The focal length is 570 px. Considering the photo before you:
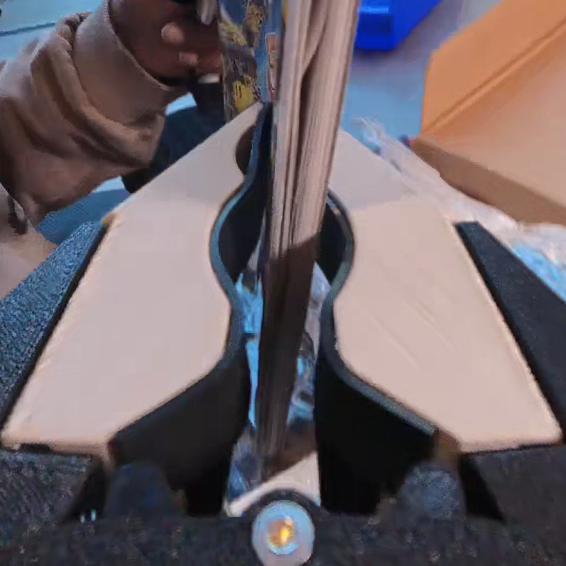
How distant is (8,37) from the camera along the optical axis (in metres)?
2.86

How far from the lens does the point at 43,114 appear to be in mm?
394

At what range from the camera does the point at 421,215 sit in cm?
9.6

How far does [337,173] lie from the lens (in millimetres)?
106

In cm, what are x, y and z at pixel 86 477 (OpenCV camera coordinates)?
(-2.1, 1.9, 6.6)

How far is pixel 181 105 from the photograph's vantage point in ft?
1.81

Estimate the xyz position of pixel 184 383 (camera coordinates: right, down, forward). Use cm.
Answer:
(-1.2, 1.1, 7.3)

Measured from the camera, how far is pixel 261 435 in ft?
0.46

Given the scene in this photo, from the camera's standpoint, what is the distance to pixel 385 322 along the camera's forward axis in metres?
0.08

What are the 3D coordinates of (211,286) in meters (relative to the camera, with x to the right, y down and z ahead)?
(-0.010, -0.001, 0.085)

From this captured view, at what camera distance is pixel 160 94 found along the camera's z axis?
1.231 feet

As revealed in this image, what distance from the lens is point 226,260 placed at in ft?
0.32
